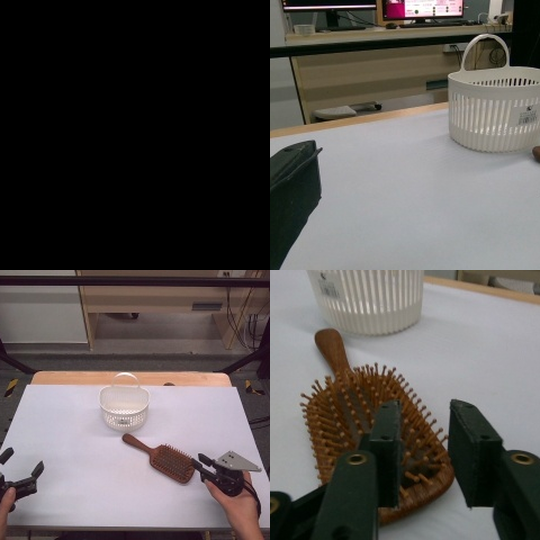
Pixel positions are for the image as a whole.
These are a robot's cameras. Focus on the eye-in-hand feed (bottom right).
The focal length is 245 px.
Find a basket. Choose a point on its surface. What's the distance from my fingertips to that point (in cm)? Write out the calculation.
Where the fingertips would meet: pixel (423, 418), depth ≈ 11.2 cm
Basket: pixel (369, 298), depth ≈ 27.0 cm
Ahead = object depth − fingertip depth = 27.0 − 11.2 = 15.8 cm
Right of the fingertips ≈ -4.7 cm
Down from the fingertips ≈ -12.4 cm
Total distance = √(ahead² + right² + down²) = √(15.8² + (-4.7)² + (-12.4)²) = 20.6 cm
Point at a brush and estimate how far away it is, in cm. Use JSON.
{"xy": [346, 409], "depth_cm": 19.5}
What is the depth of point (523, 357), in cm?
26.6
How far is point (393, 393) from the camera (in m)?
0.199
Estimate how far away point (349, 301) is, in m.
0.275
